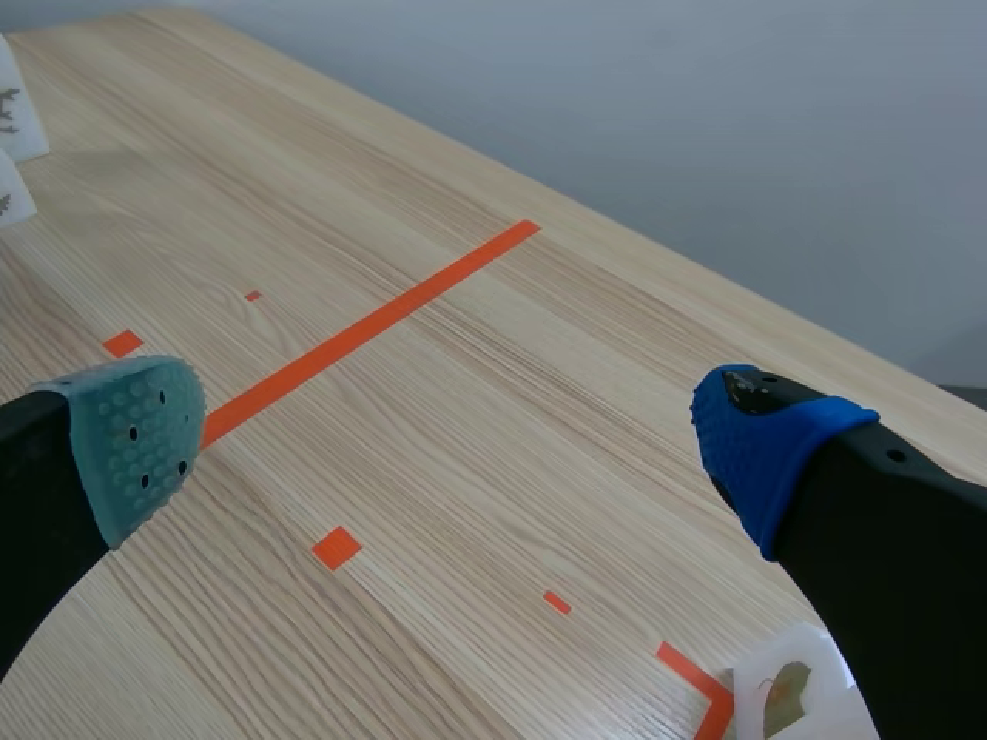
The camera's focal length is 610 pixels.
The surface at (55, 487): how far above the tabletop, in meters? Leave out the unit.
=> 0.234
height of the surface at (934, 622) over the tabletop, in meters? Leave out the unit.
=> 0.251
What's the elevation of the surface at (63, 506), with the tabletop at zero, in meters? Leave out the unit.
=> 0.231
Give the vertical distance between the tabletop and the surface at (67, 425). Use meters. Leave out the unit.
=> 0.239
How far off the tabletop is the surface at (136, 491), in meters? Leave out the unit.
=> 0.224
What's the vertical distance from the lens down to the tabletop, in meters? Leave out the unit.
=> 0.313
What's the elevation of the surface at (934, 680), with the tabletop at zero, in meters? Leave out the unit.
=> 0.246
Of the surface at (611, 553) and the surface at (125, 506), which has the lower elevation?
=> surface at (611, 553)
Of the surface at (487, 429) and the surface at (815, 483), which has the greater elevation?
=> surface at (815, 483)
